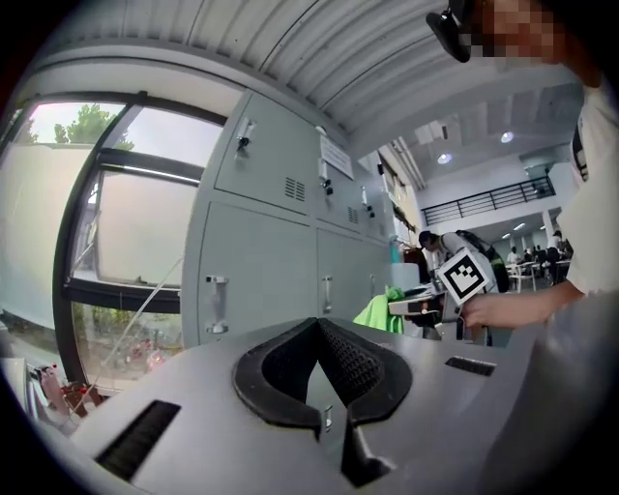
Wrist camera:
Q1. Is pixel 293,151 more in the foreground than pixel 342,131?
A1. Yes

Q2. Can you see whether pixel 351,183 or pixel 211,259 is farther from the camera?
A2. Looks like pixel 351,183.

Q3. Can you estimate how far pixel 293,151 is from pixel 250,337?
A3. I'd say 0.52 meters.

